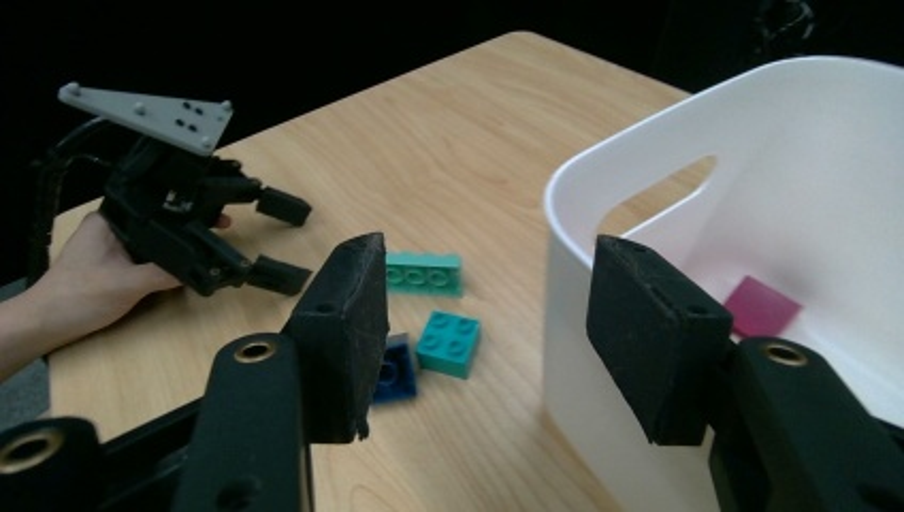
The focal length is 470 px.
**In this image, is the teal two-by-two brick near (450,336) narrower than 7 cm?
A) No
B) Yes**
B) Yes

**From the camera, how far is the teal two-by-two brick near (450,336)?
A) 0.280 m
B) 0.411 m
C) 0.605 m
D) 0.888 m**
A) 0.280 m

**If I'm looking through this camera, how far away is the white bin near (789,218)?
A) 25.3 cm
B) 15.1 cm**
A) 25.3 cm

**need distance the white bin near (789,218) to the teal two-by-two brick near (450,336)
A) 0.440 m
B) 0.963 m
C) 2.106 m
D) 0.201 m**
D) 0.201 m

